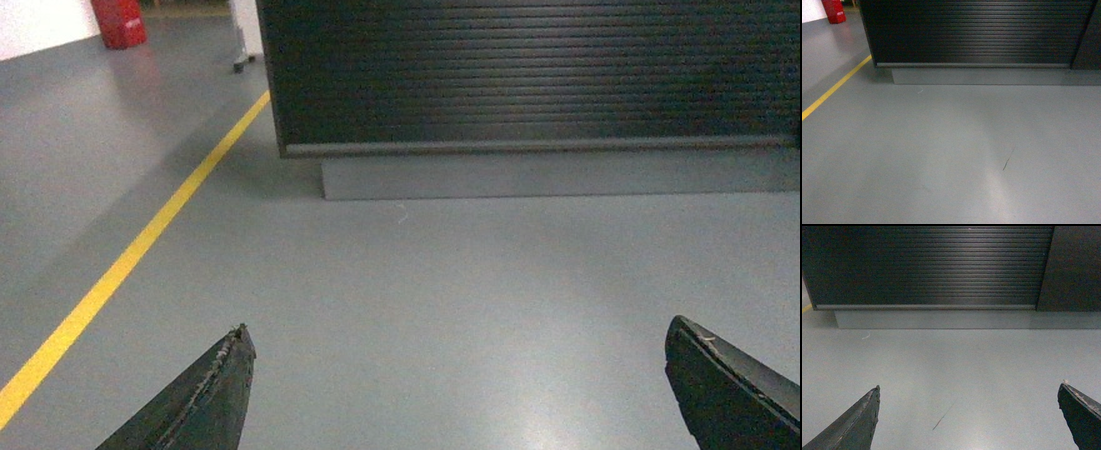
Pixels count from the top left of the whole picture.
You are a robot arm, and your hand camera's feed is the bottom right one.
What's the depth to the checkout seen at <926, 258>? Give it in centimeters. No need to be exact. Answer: I'd estimate 113 cm.
